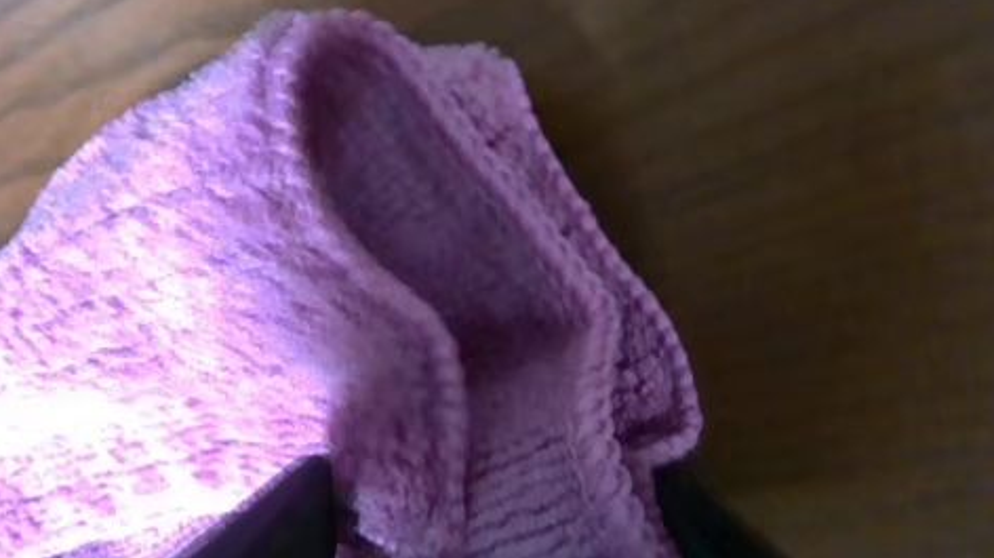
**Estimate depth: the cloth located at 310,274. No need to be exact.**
3 inches

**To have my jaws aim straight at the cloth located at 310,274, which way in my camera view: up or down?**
up

